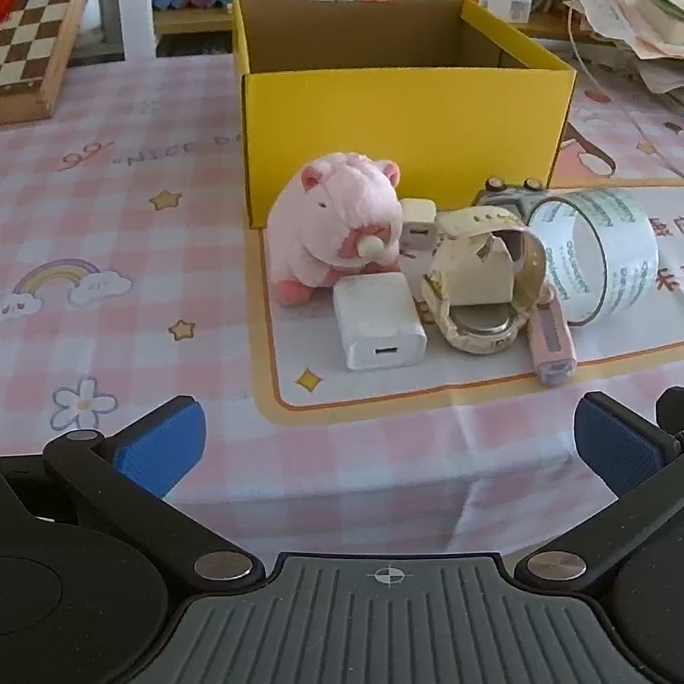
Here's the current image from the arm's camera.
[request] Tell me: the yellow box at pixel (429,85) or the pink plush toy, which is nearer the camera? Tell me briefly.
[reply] The pink plush toy, by the look of it.
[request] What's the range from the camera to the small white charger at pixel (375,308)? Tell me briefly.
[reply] 12.3 in.
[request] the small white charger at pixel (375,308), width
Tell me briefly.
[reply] 1.7 in, roughly.
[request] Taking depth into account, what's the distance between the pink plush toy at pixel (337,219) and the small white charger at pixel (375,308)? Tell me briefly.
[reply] Roughly 2.3 in in a straight line.
